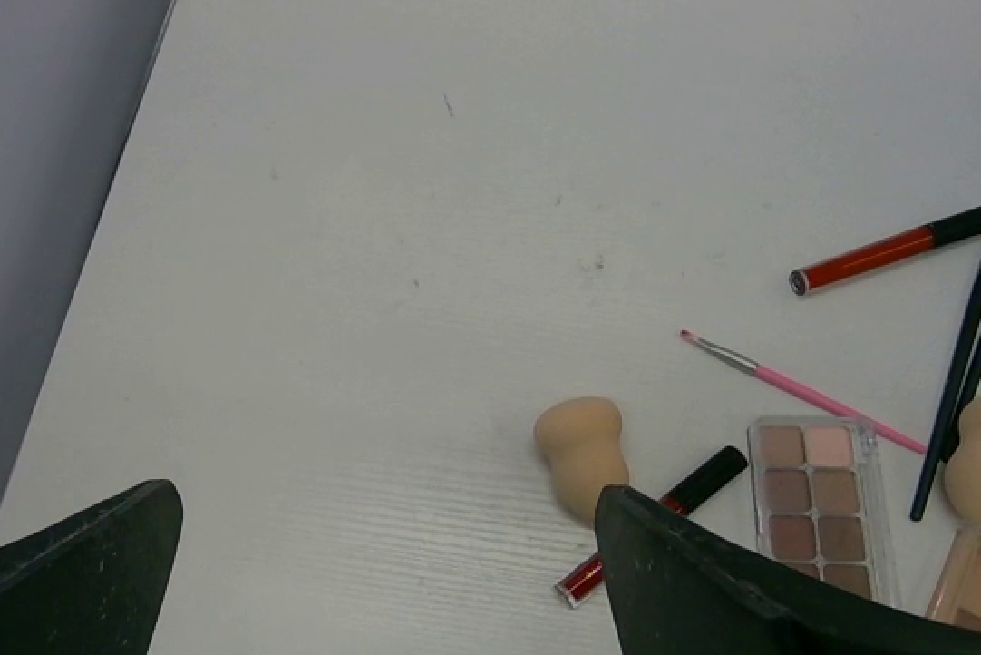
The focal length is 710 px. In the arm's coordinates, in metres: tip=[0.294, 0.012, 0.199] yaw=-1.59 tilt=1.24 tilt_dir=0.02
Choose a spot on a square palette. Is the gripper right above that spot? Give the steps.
Square palette: at (822, 521)
Spot straight below the gripper: (445, 594)
Offset right in the picture: about 0.167 m
Offset up in the picture: about 0.029 m
Picture right, in the arm's axes = (cos(yaw), sin(yaw)) = (cos(-1.59), sin(-1.59)) = (-0.019, -1.000)
Picture up, in the arm's axes = (-sin(yaw), cos(yaw)) = (1.000, -0.019)
Move = offset right * picture right + offset up * picture up = 0.167 * (-0.019, -1.000) + 0.029 * (1.000, -0.019) = (0.026, -0.168) m
New position = tip + move = (0.294, 0.012) + (0.026, -0.168) = (0.320, -0.156) m
Length of the move = sqrt(0.026^2 + (-0.168)^2) = 0.170 m
Lined up (within 0.02 m)? 0.170 >= 0.02, so no
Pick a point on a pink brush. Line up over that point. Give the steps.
Pink brush: at (737, 360)
Spot straight below the gripper: (445, 594)
Offset right in the picture: about 0.142 m
Offset up in the picture: about 0.108 m
Picture right, in the arm's axes = (cos(yaw), sin(yaw)) = (cos(-1.59), sin(-1.59)) = (-0.019, -1.000)
Picture up, in the arm's axes = (-sin(yaw), cos(yaw)) = (1.000, -0.019)
Move = offset right * picture right + offset up * picture up = 0.142 * (-0.019, -1.000) + 0.108 * (1.000, -0.019) = (0.105, -0.144) m
New position = tip + move = (0.294, 0.012) + (0.105, -0.144) = (0.399, -0.132) m
Length of the move = sqrt(0.105^2 + (-0.144)^2) = 0.178 m
Lined up to begin with (within 0.02 m)? 0.178 >= 0.02, so no
